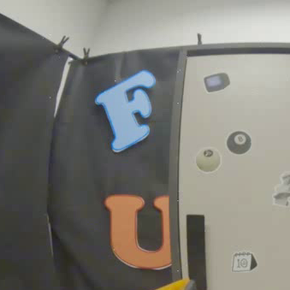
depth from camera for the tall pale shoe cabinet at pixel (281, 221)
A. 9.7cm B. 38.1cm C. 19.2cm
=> B
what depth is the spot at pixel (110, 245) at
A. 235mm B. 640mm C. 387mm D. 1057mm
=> D
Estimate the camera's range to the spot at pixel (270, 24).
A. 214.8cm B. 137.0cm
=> B
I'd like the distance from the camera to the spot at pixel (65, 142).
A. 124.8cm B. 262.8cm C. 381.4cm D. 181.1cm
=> A
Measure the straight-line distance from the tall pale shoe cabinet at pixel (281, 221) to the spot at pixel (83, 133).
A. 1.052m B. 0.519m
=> A
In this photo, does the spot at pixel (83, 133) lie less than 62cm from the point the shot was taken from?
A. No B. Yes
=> A
